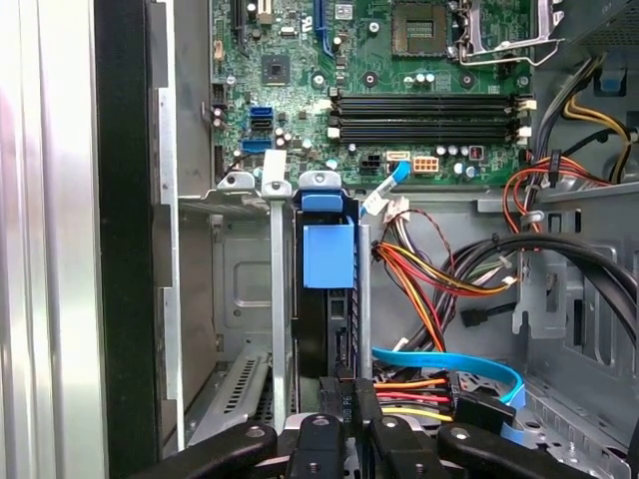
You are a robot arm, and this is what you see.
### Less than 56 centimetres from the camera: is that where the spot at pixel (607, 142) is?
yes

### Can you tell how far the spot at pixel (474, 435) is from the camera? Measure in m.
Close to 0.10 metres.

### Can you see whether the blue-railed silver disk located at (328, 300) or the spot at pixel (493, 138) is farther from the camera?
It would be the spot at pixel (493, 138).

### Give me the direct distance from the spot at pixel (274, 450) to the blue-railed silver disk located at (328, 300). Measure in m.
They're about 0.07 metres apart.

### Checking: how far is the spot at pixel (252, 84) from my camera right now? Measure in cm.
30 centimetres or so.

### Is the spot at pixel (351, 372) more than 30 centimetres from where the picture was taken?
no

